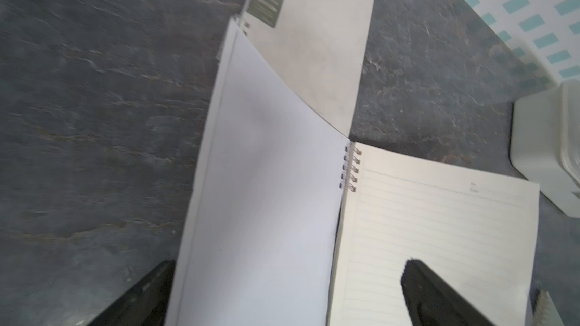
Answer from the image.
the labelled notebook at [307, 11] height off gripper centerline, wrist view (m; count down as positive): -0.099
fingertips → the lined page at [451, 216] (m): 0.231
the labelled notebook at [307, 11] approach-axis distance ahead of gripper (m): 0.238
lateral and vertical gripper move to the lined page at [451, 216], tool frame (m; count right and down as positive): [0.175, 0.084]
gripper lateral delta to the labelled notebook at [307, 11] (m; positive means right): 0.024
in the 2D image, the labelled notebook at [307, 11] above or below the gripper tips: above
